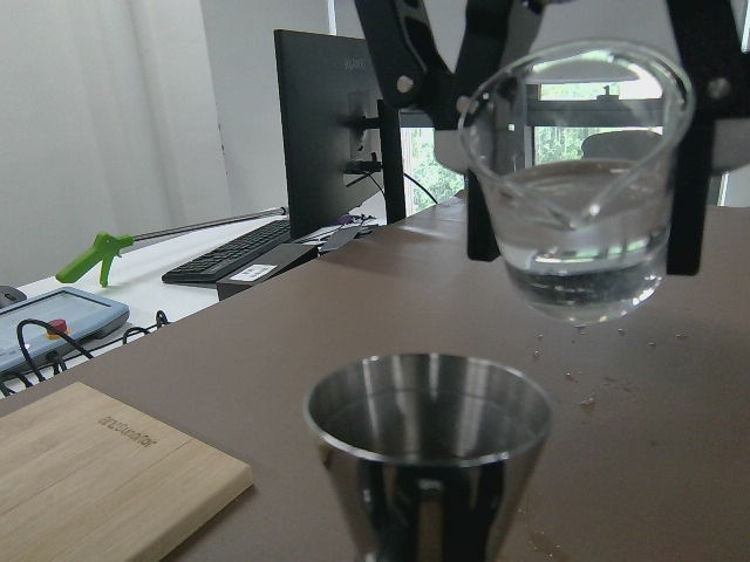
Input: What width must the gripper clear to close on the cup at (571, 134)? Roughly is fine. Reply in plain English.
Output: I'd say 2 inches.
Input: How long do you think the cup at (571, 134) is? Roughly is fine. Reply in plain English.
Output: Somewhere around 3 inches.
